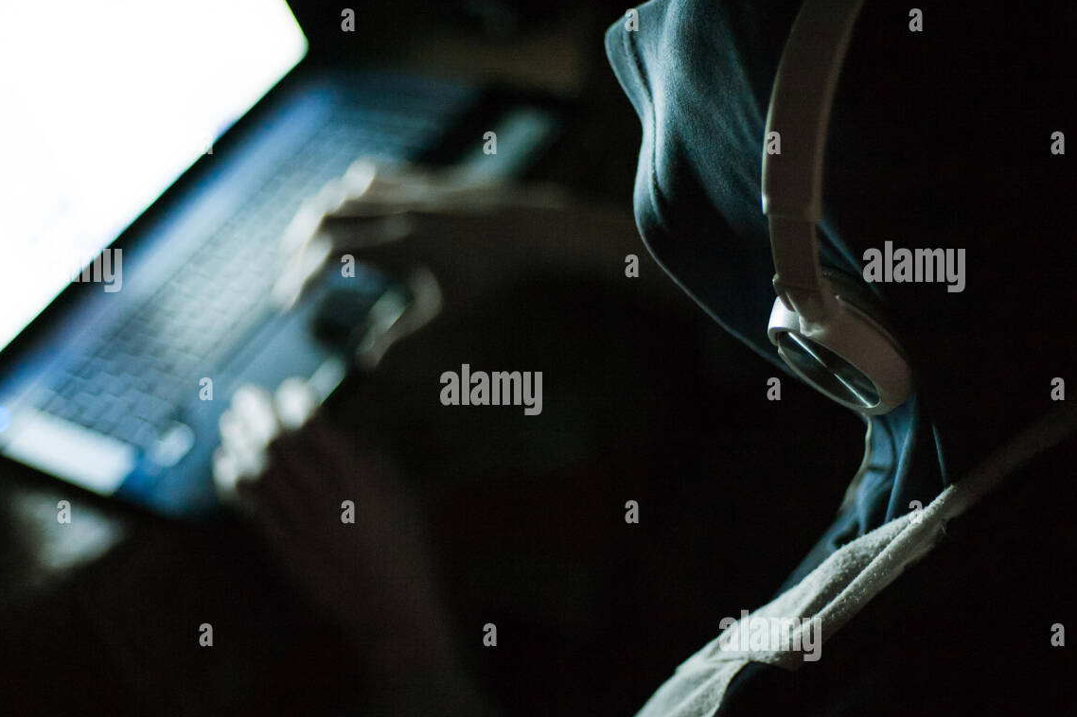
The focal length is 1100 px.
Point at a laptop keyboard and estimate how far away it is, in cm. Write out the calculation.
Pixel: (219, 286)
Edge pixels: (85, 426), (403, 101)
Apparent span = sqrt((403 - 85)**2 + (426 - 101)**2) = 455 px
True span ~ 29.0 cm
Depth = focal length * true span / apparent span = 1100 * 29.0 / 455 = 70.1 cm
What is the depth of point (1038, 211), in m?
0.404
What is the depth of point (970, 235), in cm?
40.9
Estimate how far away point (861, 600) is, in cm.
46.1
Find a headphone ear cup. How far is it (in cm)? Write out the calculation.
Pixel: (844, 351)
Edge pixels: (778, 298), (904, 401)
Apparent span = sqrt((904 - 778)**2 + (401 - 298)**2) = 163 px
True span ~ 6.5 cm
Depth = focal length * true span / apparent span = 1100 * 6.5 / 163 = 43.9 cm
